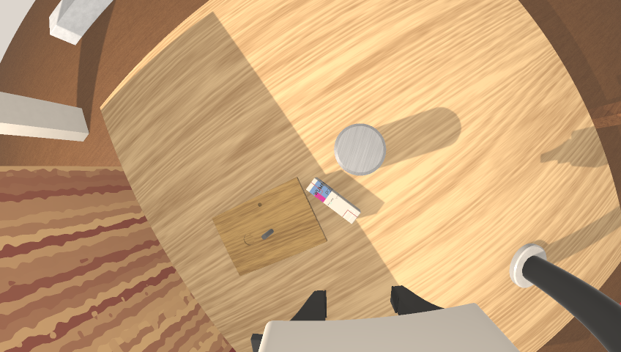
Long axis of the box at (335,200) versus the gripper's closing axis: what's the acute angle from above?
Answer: 38°
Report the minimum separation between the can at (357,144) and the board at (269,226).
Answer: 7.5 cm
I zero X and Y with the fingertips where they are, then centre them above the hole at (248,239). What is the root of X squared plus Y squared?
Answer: 18.7 cm
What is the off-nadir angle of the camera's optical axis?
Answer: 8°
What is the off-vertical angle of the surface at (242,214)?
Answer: 90°
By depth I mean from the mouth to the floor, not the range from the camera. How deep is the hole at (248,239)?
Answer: 0.4 cm
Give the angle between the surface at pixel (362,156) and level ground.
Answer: 0°
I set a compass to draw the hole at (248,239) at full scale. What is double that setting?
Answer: 2.1 cm
